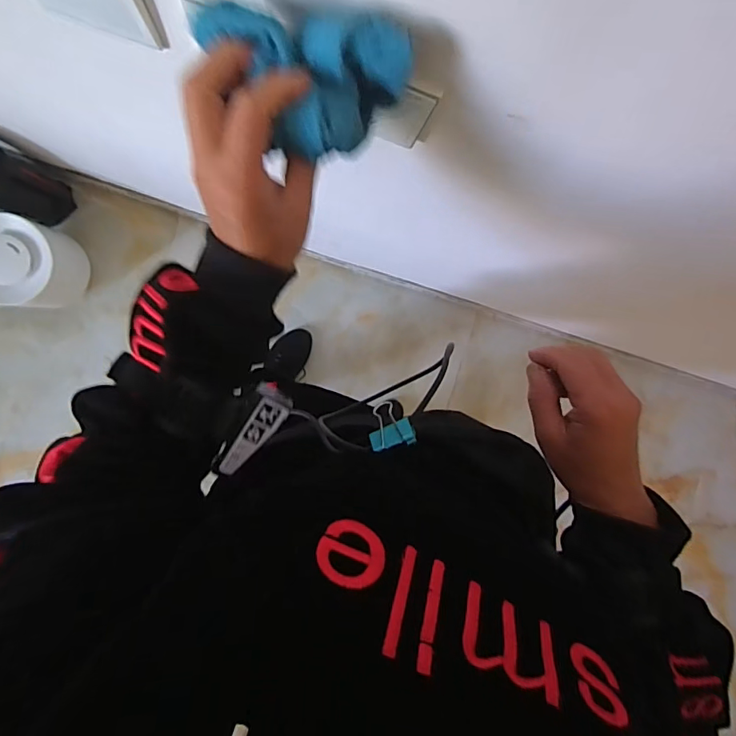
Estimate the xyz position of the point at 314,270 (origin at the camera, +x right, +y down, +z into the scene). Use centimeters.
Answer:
(-14.2, -25.6, 128.3)

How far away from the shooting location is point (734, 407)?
59.87 inches

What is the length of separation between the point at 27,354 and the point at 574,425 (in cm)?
141.0

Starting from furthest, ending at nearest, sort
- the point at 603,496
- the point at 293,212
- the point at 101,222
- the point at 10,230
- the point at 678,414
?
the point at 678,414 → the point at 101,222 → the point at 10,230 → the point at 603,496 → the point at 293,212

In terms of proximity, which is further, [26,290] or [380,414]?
[26,290]

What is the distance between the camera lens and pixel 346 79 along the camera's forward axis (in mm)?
264

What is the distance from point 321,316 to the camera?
4.306 feet

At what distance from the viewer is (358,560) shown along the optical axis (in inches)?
8.81

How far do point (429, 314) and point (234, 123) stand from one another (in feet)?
3.518

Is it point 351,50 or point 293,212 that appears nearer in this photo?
point 351,50

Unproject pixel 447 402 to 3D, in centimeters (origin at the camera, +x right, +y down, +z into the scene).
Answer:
(22.6, 9.9, 138.1)

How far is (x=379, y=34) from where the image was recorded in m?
0.247

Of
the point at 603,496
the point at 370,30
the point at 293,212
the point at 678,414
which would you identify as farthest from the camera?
the point at 678,414

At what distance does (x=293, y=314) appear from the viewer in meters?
1.296

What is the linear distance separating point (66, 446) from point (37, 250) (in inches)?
35.21

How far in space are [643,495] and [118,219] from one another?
131.4 centimetres

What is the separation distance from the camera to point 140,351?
315 mm

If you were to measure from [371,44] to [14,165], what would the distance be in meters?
1.086

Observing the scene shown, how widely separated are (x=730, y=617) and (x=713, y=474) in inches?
20.68

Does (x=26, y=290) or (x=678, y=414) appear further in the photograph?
(x=678, y=414)

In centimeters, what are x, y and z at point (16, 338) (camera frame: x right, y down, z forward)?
(-90.5, -7.5, 125.3)

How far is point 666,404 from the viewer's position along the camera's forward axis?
4.826 feet

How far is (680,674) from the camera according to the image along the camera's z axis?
306 mm
